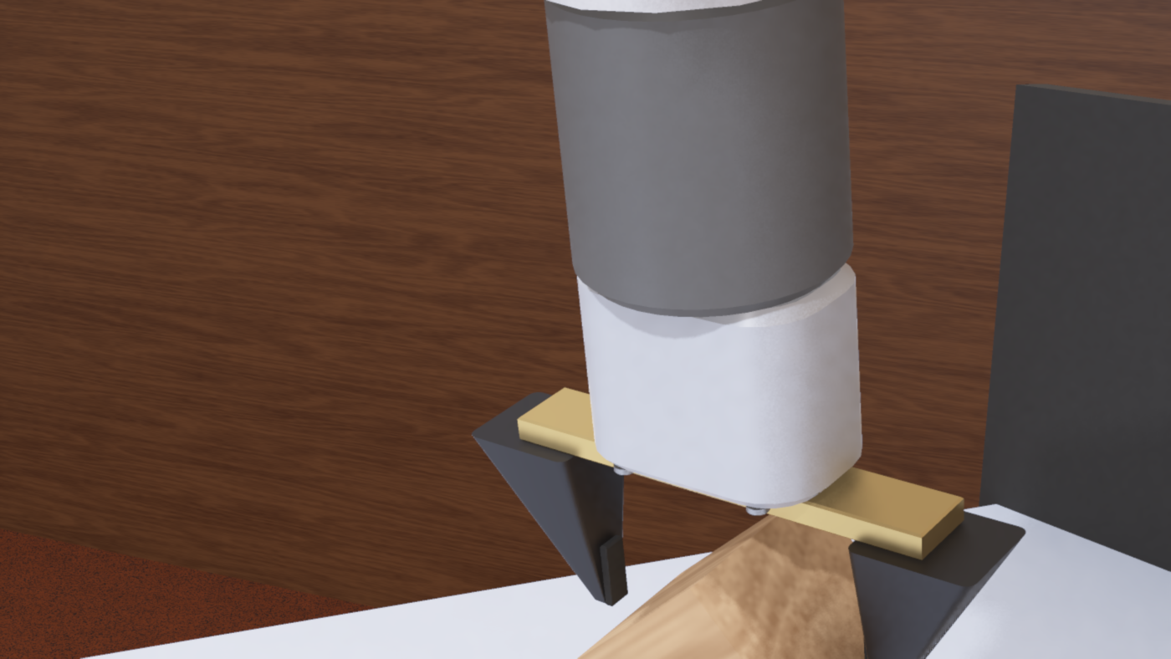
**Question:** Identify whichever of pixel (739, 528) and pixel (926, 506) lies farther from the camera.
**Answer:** Pixel (739, 528) is the more distant one.

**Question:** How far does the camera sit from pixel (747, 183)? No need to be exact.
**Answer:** The depth is 0.4 m.

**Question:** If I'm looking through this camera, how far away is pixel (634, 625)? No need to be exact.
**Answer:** 0.4 m or so.

